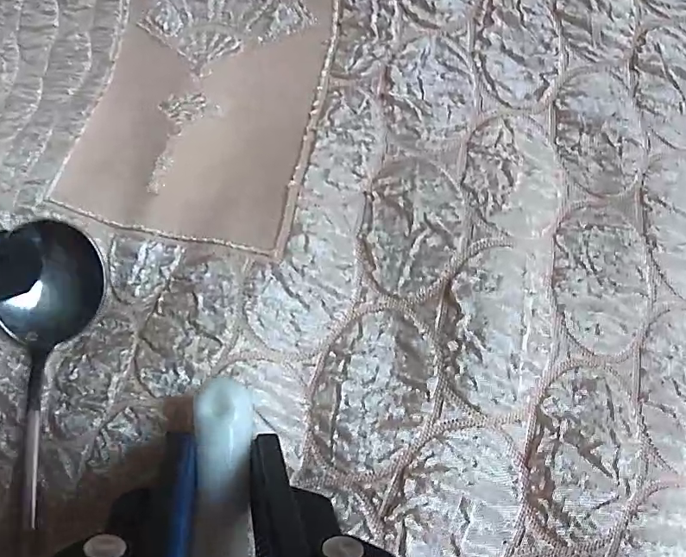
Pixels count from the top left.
Query: need distance the spot at pixel (431,423) to the spot at pixel (14,254)
Answer in millimetres. Tell me briefly.
Result: I'd say 131 mm.
Query: How far are the spot at pixel (184,18) and the spot at pixel (299,172) from each other? Answer in millimetres. Tell me briefly.
Result: I get 92 mm.
Query: What is the distance between the spot at pixel (368,346) and the spot at pixel (567,237), measured point to point? Answer in millimetres. Tell me briefly.
Result: Roughly 64 mm in a straight line.
Query: Say the depth of the spot at pixel (184,18). Answer in millimetres. Tell me briefly.
Result: Looks like 190 mm.
Query: Compute the depth of the spot at pixel (567,237) in camera coordinates. Answer in millimetres. Tell me briefly.
Result: Somewhere near 140 mm.
Query: Work out how far the spot at pixel (299,172) is from the camera's viewpoint. Answer in millimetres. Tell me briefly.
Result: Its depth is about 161 mm.
Query: What is the distance between the camera and the spot at pixel (431,423)? Answer in millimetres. Tell me briefly.
Result: Somewhere near 123 mm.
Query: Could you estimate how far the spot at pixel (498,236) is from the camera? Answer in millimetres. Tell me briefly.
Result: Roughly 142 mm.
